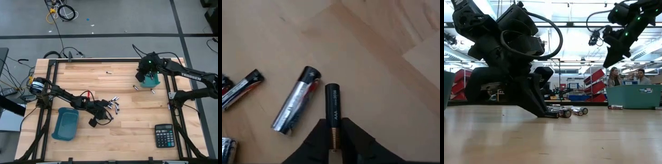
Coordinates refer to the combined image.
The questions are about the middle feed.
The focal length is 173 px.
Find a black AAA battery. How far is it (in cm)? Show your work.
Pixel: (333, 109)
Edges: (332, 83), (334, 151)
Apparent span = √((334 − 332)² + (151 − 83)²) = 68 px
True span ≈ 4.4 cm
Distance = focal length × true span / apparent span = 173 × 4.4 / 68 = 11.2 cm
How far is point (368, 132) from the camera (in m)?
0.107
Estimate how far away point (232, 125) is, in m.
0.130
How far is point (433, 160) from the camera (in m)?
0.095
